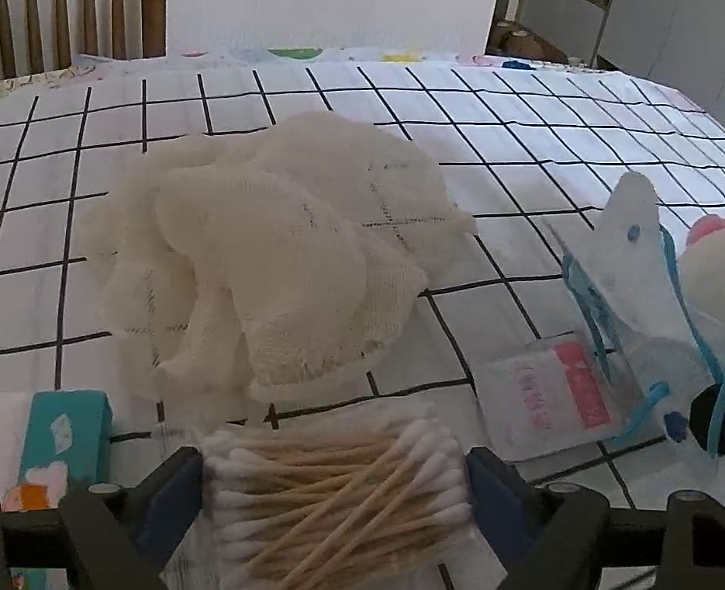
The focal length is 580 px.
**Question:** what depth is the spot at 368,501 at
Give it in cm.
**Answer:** The distance between the lens and the spot at 368,501 is 13.8 cm.

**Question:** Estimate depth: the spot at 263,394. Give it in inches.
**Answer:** The range from the camera to the spot at 263,394 is 7.0 in.

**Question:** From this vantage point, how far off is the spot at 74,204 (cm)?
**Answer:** In this image, the depth of the spot at 74,204 is roughly 26.1 cm.

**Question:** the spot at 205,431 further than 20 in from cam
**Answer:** nope

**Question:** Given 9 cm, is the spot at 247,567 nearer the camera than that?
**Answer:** nope

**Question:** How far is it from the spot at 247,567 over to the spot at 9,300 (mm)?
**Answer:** The distance of the spot at 247,567 from the spot at 9,300 is about 163 mm.

